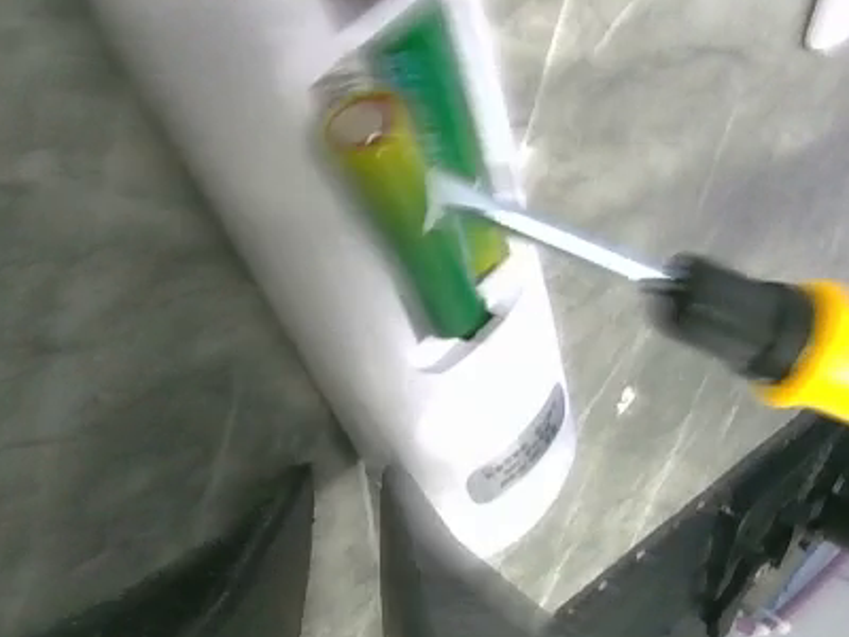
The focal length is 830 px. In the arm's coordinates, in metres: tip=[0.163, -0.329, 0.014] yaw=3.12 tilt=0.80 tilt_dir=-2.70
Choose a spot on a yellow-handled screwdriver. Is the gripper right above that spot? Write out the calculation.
Yellow-handled screwdriver: at (805, 342)
Spot straight below the gripper: (315, 467)
Gap right in the picture ≈ 0.033 m
Gap up in the picture ≈ 0.041 m
Picture right, in the arm's axes = (cos(yaw), sin(yaw)) = (cos(3.12), sin(3.12)) = (-1.000, 0.022)
Picture up, in the arm's axes = (-sin(yaw), cos(yaw)) = (-0.022, -1.000)
Move = gap right * picture right + gap up * picture up = 0.033 * (-1.000, 0.022) + 0.041 * (-0.022, -1.000) = (-0.034, -0.040) m
New position = tip + move = (0.163, -0.329) + (-0.034, -0.040) = (0.129, -0.369) m
Length of the move = sqrt((-0.034)^2 + (-0.040)^2) = 0.052 m
Lined up (within 0.02 m)? 0.052 >= 0.02, so no
